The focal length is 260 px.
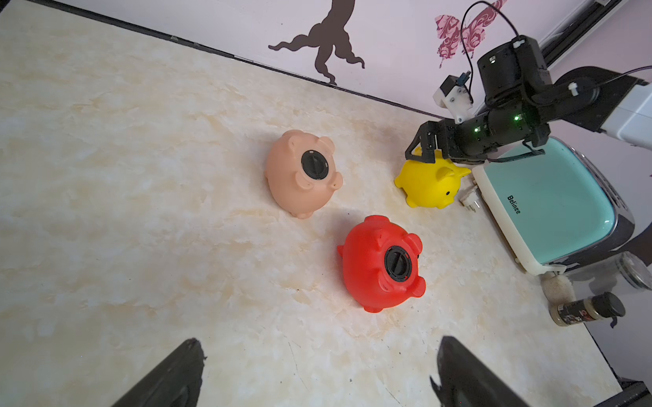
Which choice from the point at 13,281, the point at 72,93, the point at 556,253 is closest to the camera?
the point at 13,281

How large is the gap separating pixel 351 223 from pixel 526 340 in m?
0.381

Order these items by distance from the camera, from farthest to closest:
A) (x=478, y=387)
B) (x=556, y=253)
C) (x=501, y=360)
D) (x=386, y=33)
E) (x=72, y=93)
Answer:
(x=386, y=33) → (x=556, y=253) → (x=501, y=360) → (x=72, y=93) → (x=478, y=387)

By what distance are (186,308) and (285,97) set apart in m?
0.434

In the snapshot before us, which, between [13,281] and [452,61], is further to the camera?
[452,61]

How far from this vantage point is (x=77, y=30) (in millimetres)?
435

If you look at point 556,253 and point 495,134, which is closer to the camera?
point 495,134

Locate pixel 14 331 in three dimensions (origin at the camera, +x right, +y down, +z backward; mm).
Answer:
(-292, 112, -236)

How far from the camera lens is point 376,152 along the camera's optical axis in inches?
23.65

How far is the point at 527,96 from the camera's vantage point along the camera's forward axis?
14.18 inches

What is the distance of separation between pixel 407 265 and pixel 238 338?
8.88 inches

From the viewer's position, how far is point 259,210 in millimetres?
404

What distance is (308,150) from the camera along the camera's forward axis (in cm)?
37.1

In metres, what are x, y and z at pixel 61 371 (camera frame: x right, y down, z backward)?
(-0.246, 0.147, -0.236)

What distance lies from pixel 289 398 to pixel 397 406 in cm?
14.7

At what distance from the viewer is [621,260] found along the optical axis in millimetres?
516

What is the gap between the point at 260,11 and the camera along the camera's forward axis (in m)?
0.549

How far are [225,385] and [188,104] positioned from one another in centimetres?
40.8

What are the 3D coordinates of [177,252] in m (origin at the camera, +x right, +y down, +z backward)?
(-0.188, 0.058, -0.327)

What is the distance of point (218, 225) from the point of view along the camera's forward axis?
0.367 meters

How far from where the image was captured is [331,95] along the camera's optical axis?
646 mm

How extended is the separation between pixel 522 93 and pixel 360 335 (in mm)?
380
